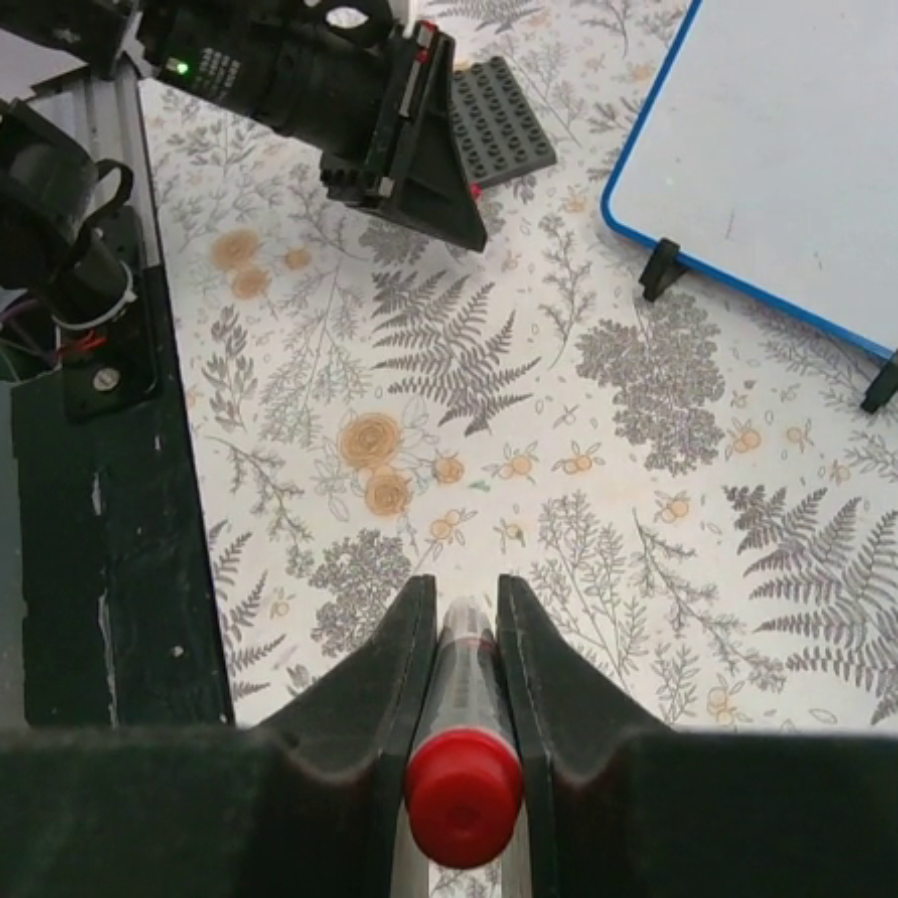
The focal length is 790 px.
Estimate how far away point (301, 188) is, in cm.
61.5
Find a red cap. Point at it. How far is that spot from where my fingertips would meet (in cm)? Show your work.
Where the fingertips would meet: pixel (470, 594), depth ≈ 14.9 cm
Red cap: pixel (462, 776), depth ≈ 7.0 cm
Ahead = object depth - fingertip depth = 7.0 - 14.9 = -7.9 cm
Right of the fingertips ≈ 0.0 cm
Down from the fingertips ≈ 0.6 cm
Total distance = √(ahead² + right² + down²) = √((-7.9)² + 0.0² + 0.6²) = 7.9 cm
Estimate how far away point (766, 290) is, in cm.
46.2
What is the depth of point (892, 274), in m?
0.427
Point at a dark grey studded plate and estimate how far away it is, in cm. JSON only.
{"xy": [502, 139], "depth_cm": 58.8}
